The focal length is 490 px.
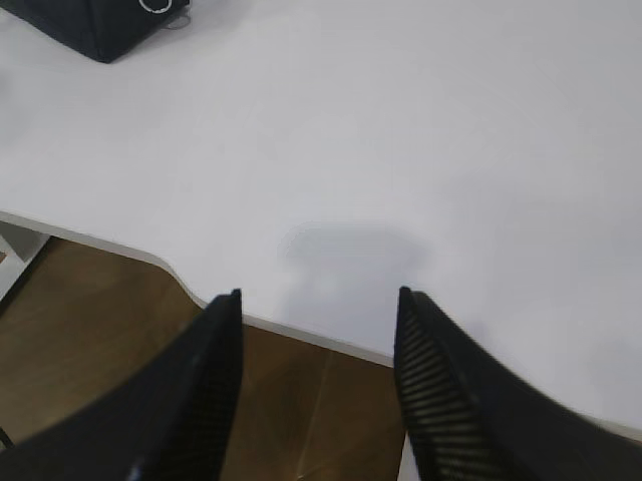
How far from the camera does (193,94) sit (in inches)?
18.52

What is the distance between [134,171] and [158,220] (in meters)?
0.057

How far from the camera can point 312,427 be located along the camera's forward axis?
1090 millimetres

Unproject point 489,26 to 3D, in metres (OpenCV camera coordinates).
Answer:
(0.190, -0.225, 0.569)

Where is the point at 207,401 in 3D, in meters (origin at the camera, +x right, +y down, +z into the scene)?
(-0.021, 0.032, 0.089)

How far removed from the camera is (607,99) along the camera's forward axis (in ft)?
1.663

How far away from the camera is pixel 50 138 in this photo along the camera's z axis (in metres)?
0.426

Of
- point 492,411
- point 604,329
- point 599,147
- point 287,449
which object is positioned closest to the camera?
point 492,411

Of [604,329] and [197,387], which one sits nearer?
[197,387]

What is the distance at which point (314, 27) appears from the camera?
1.791 ft

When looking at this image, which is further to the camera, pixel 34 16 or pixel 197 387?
pixel 34 16

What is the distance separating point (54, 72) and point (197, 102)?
142mm

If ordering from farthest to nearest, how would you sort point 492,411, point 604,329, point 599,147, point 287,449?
point 287,449 > point 599,147 > point 604,329 > point 492,411

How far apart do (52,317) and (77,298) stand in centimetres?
6.9

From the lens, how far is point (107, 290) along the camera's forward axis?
126.1cm

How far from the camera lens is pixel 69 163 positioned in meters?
0.412

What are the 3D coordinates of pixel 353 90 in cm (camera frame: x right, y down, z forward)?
(3.0, -13.1, 49.0)

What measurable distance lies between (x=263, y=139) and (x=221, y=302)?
1.136ft

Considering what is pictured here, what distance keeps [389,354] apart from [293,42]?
1.150 feet

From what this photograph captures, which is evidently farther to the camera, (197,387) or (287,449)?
(287,449)

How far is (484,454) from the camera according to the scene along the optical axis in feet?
0.216

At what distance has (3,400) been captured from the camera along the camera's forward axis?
42.96 inches

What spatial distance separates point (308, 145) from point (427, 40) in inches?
8.30
